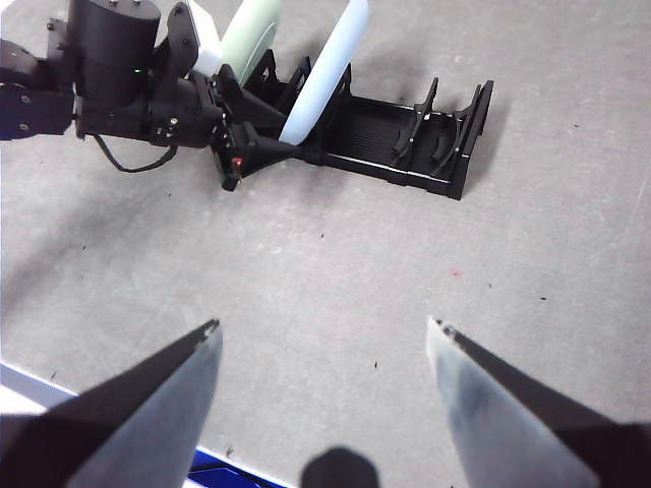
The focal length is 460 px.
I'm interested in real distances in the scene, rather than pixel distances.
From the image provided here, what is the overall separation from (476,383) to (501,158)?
0.513 metres

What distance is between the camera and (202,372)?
111 mm

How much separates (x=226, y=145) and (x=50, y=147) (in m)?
0.383

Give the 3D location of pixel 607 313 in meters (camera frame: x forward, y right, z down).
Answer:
(0.459, 0.273, 0.071)

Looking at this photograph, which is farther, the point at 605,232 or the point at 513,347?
the point at 605,232

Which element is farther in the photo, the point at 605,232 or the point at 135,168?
the point at 135,168

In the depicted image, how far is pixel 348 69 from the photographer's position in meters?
0.579

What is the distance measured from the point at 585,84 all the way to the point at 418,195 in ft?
0.907

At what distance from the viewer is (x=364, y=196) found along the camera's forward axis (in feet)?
1.842

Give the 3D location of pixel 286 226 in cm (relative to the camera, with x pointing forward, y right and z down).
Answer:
(55.4, -5.7, -2.0)

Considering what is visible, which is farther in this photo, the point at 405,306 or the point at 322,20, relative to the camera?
the point at 322,20

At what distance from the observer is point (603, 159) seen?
0.546 meters

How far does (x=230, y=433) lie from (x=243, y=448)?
0.020 metres

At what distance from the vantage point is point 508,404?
0.090m

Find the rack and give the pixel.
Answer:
(407, 142)

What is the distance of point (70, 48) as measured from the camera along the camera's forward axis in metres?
0.348

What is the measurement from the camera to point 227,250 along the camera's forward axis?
54.6cm

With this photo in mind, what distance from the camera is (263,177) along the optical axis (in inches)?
23.37
